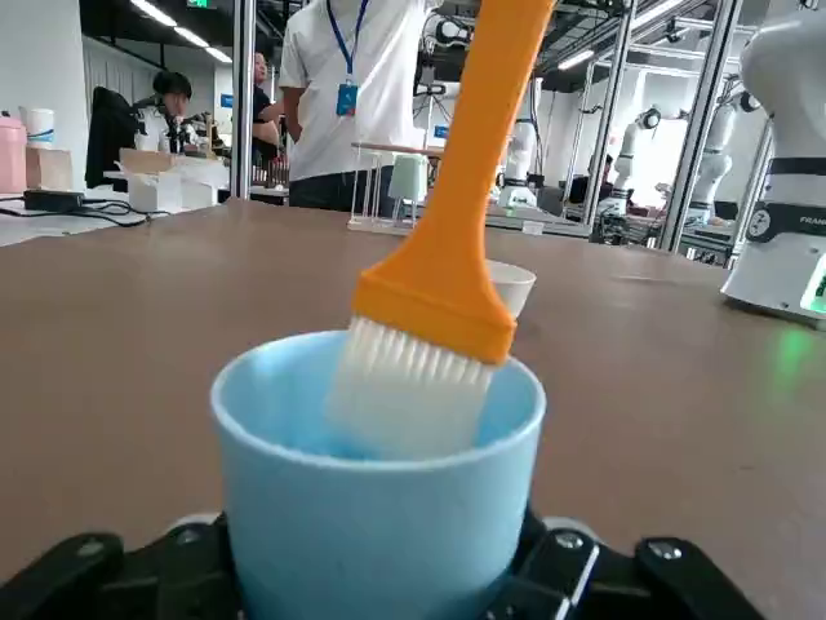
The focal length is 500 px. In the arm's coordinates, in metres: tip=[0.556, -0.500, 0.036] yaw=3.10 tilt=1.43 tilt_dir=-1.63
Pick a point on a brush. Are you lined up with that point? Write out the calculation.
Brush: at (447, 231)
Where the gripper would land, going straight down: (378, 584)
Gap right in the picture ≈ 0.008 m
Gap up in the picture ≈ -0.026 m (measured parallel to the ground, though from here the point appears above the landing spot)
Picture right, in the arm's axes = (cos(yaw), sin(yaw)) = (cos(3.10), sin(3.10)) = (-0.999, 0.042)
Picture up, in the arm's axes = (-sin(yaw), cos(yaw)) = (-0.042, -0.999)
Move = gap right × picture right + gap up × picture up = 0.008 × (-0.999, 0.042) + (-0.026) × (-0.042, -0.999) = (-0.007, 0.026) m
Target = tip + move = (0.556, -0.500) + (-0.007, 0.026) = (0.549, -0.474) m
Length of the move = √((-0.007)² + 0.026²) = 0.027 m
Lined up (within 0.02 m)? 0.027 ≥ 0.02, so no
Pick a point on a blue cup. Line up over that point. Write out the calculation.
Blue cup: at (376, 503)
Where the gripper would land, going straight down: (378, 584)
Gap right in the picture ≈ -0.001 m
Gap up in the picture ≈ -0.072 m (measured parallel to the ground, though from here the point appears above the landing spot)
Picture right, in the arm's axes = (cos(yaw), sin(yaw)) = (cos(3.10), sin(3.10)) = (-0.999, 0.042)
Picture up, in the arm's axes = (-sin(yaw), cos(yaw)) = (-0.042, -0.999)
Move = gap right × picture right + gap up × picture up = -0.001 × (-0.999, 0.042) + (-0.072) × (-0.042, -0.999) = (0.004, 0.072) m
Target = tip + move = (0.556, -0.500) + (0.004, 0.072) = (0.560, -0.428) m
Length of the move = √(0.004² + 0.072²) = 0.072 m
Lined up before moving (within 0.02 m)? 0.072 ≥ 0.02, so no
